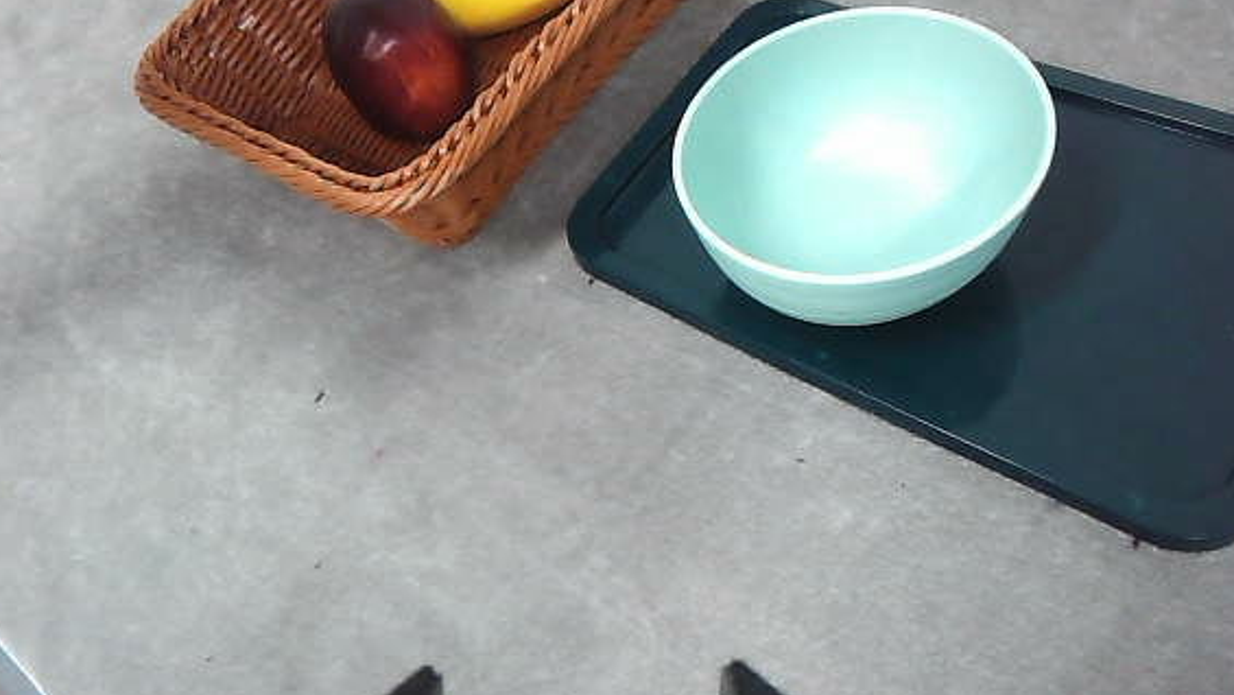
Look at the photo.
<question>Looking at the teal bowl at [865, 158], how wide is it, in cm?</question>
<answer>11.8 centimetres</answer>
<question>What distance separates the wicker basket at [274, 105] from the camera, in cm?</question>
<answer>48.0 centimetres</answer>
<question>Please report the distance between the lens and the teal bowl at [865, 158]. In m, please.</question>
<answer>0.373 metres</answer>
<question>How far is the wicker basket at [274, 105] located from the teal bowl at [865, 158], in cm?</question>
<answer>28.3 centimetres</answer>
